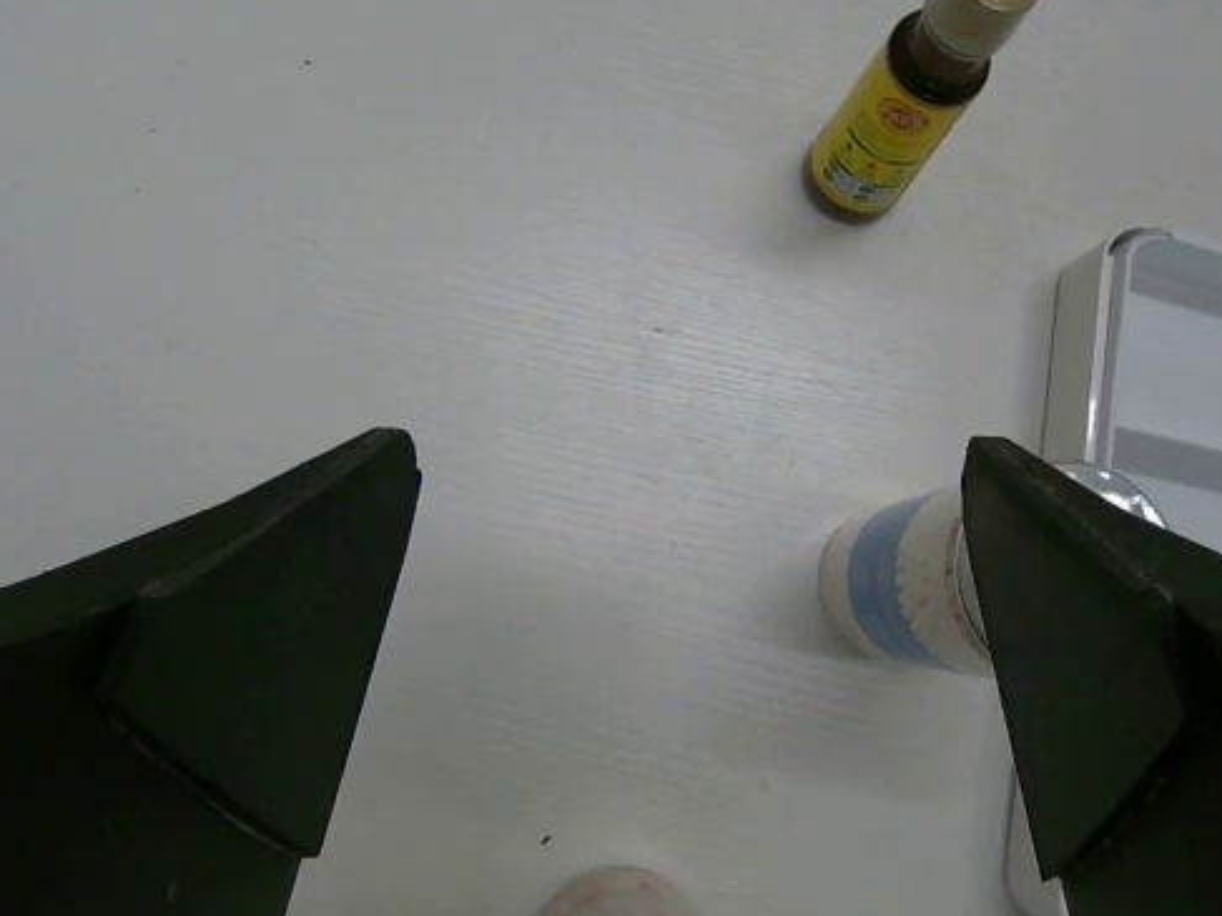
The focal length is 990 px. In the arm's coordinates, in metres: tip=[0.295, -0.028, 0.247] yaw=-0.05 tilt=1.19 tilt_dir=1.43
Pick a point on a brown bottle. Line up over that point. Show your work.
Brown bottle: pixel (914, 106)
Spot straight below the gripper: (576, 570)
Gap right in the image ≈ 0.101 m
Gap up in the image ≈ 0.147 m
Image right, in the arm's axes = (cos(yaw), sin(yaw)) = (cos(-0.05), sin(-0.05)) = (0.999, -0.050)
Image up, in the arm's axes = (-sin(yaw), cos(yaw)) = (0.050, 0.999)
Move = gap right × image right + gap up × image up = 0.101 × (0.999, -0.050) + 0.147 × (0.050, 0.999) = (0.108, 0.142) m
New position = tip + move = (0.295, -0.028) + (0.108, 0.142) = (0.403, 0.114) m
Distance to move = √(0.108² + 0.142²) = 0.178 m
Lined up before moving (within 0.02 m)? 0.178 ≥ 0.02, so no
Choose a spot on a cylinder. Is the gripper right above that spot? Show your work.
Cylinder: pixel (904, 585)
Spot straight below the gripper: (576, 570)
Gap right in the image ≈ 0.092 m
Gap up in the image ≈ -0.010 m
Image right, in the arm's axes = (cos(yaw), sin(yaw)) = (cos(-0.05), sin(-0.05)) = (0.999, -0.050)
Image up, in the arm's axes = (-sin(yaw), cos(yaw)) = (0.050, 0.999)
Move = gap right × image right + gap up × image up = 0.092 × (0.999, -0.050) + (-0.010) × (0.050, 0.999) = (0.091, -0.015) m
New position = tip + move = (0.295, -0.028) + (0.091, -0.015) = (0.386, -0.043) m
Distance to move = √(0.091² + (-0.015)²) = 0.092 m
Lined up (within 0.02 m)? 0.092 ≥ 0.02, so no
